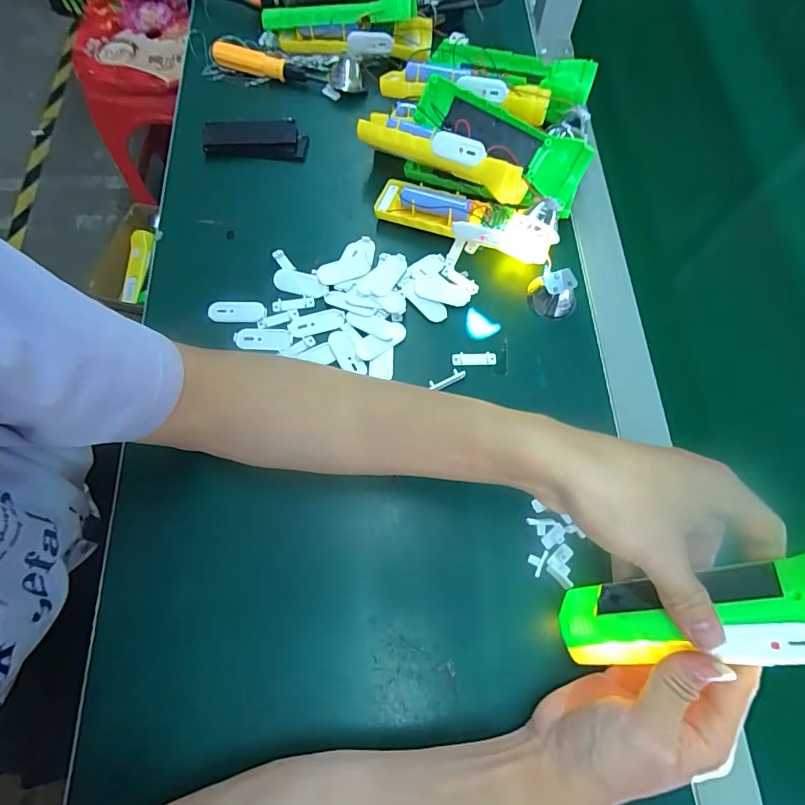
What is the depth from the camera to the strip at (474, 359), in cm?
38.8
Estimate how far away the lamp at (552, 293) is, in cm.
39.8
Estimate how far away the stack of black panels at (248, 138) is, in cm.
46.0
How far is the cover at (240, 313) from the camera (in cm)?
39.9
